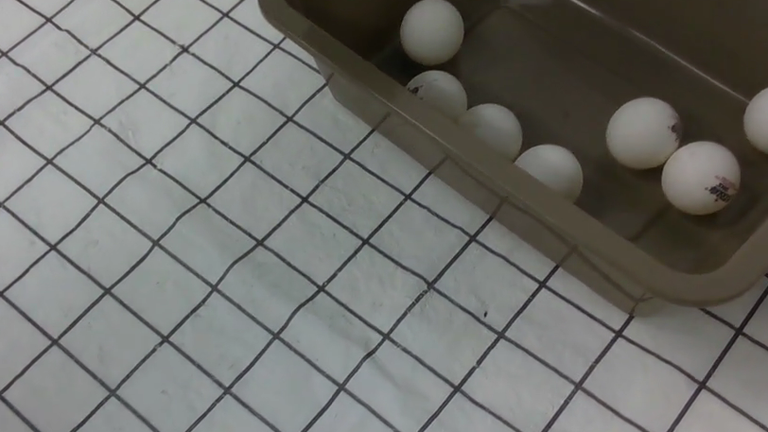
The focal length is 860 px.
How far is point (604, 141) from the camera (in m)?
0.52
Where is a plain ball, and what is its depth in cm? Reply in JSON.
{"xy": [432, 25], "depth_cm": 53.2}
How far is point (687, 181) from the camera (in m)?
0.47
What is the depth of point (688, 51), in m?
0.54
